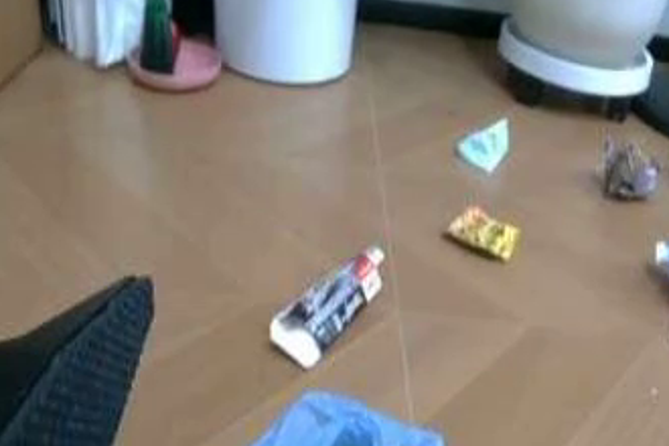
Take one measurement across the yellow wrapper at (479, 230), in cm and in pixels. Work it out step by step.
Real size ≈ 10.9 cm
Edges: (457, 219), (514, 249)
Size in pixels = sqrt((514 - 457)^2 + (249 - 219)^2) = 64 px
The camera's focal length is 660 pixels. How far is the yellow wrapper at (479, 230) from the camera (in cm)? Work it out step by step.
Depth = focal length * real size / size in pixels = 660 * 10.9 / 64 = 112.4 cm
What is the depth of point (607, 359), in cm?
94.7
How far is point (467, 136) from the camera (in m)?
1.46
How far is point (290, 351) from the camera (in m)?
0.86
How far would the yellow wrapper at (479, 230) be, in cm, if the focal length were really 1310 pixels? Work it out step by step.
Depth = focal length * real size / size in pixels = 1310 * 10.9 / 64 = 223.1 cm
